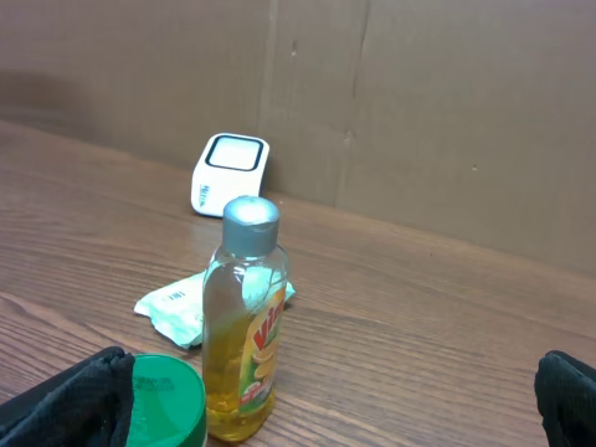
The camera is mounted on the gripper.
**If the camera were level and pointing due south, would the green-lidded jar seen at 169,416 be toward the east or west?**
east

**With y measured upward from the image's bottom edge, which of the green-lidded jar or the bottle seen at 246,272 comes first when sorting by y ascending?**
the green-lidded jar

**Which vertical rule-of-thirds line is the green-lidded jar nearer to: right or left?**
left

